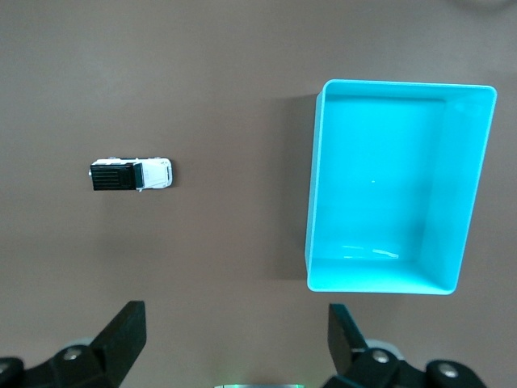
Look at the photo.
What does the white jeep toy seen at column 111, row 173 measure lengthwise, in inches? 5.0 inches
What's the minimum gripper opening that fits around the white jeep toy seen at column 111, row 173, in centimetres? 4.9 centimetres
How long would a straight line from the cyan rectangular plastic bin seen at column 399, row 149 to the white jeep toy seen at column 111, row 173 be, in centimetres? 48.1 centimetres
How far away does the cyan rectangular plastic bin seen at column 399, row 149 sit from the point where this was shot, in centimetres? 54.2 centimetres
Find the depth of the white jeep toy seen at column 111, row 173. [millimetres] 490 millimetres
